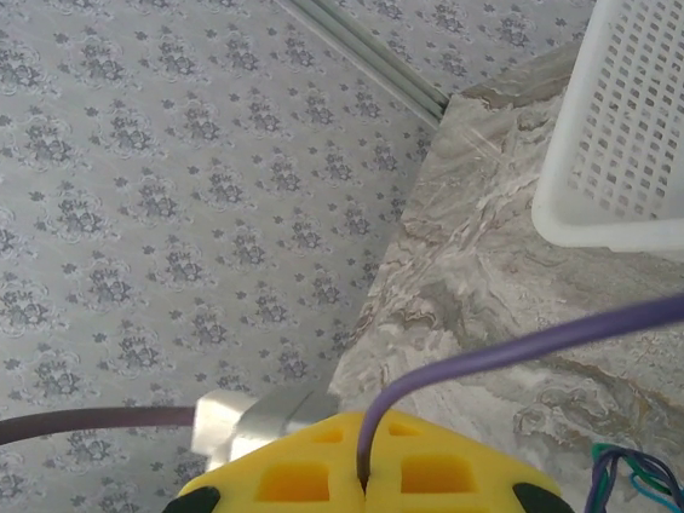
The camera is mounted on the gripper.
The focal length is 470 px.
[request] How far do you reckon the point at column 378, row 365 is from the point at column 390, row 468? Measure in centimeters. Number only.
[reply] 49.2
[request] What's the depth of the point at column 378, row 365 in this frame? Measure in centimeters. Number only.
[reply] 55.0
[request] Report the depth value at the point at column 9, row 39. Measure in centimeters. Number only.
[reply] 52.8
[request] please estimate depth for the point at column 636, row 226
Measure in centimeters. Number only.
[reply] 23.4
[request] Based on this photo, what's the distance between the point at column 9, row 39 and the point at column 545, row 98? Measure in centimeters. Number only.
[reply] 60.0
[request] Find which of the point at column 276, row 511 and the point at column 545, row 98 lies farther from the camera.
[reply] point at column 545, row 98
